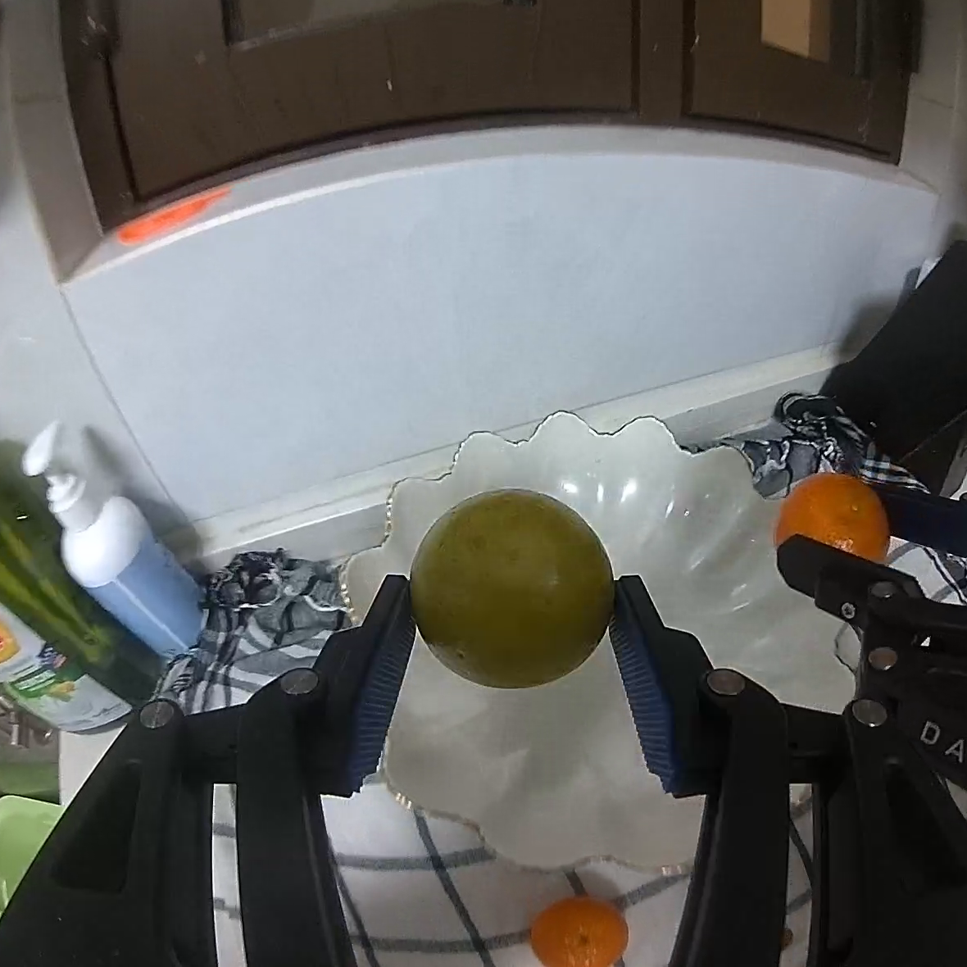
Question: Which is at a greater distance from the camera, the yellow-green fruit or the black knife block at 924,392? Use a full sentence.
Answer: From the camera's viewpoint, the farther of the yellow-green fruit and the black knife block at 924,392 is the black knife block.

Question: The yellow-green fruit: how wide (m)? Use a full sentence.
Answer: The yellow-green fruit is roughly 0.042 m across.

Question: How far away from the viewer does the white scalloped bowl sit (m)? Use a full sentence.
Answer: The estimated depth of the white scalloped bowl from the camera is 0.237 m.

